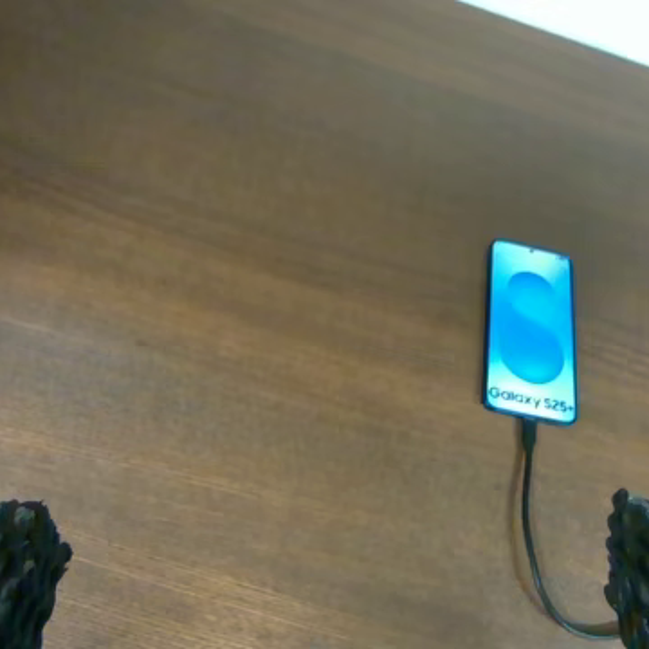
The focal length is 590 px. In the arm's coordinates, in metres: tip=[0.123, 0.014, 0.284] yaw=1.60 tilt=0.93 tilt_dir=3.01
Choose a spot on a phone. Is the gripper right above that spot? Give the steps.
Phone: at (532, 381)
Spot straight below the gripper: (237, 592)
Gap right in the image ≈ 0.216 m
Gap up in the image ≈ 0.153 m
Image right, in the arm's axes = (cos(yaw), sin(yaw)) = (cos(1.60), sin(1.60)) = (-0.029, 1.000)
Image up, in the arm's axes = (-sin(yaw), cos(yaw)) = (-1.000, -0.029)
Move = gap right × image right + gap up × image up = 0.216 × (-0.029, 1.000) + 0.153 × (-1.000, -0.029) = (-0.159, 0.212) m
Target = tip + move = (0.123, 0.014) + (-0.159, 0.212) = (-0.036, 0.226) m
Length of the move = √((-0.159)² + 0.212²) = 0.265 m
Lined up (within 0.02 m)? 0.265 ≥ 0.02, so no
